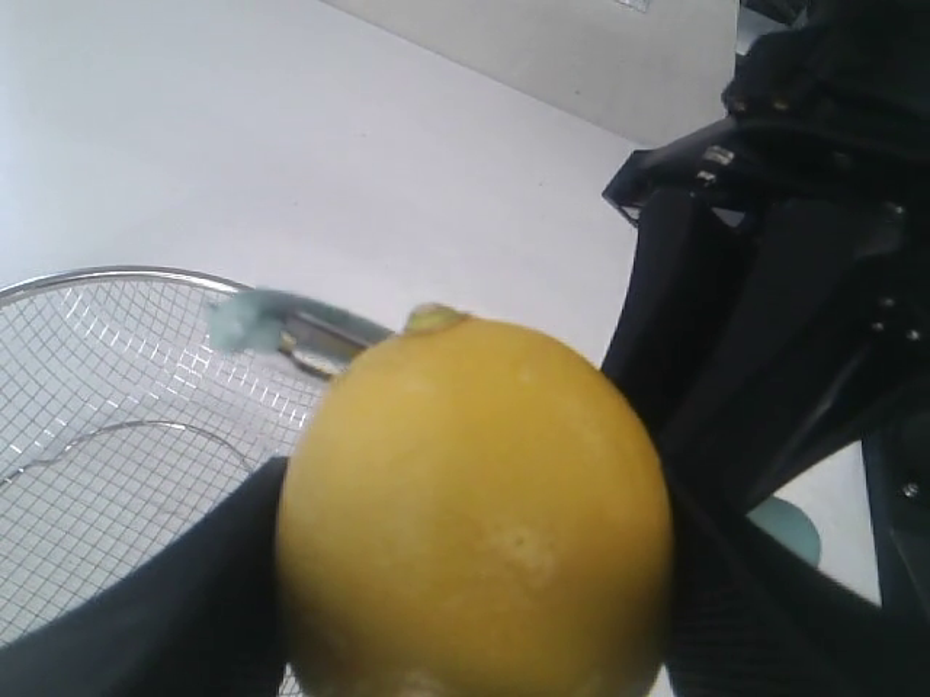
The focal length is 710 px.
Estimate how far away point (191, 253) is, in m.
0.435
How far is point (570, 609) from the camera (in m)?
0.083
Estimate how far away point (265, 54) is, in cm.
61.0
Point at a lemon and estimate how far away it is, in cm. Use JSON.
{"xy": [475, 516], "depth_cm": 8.2}
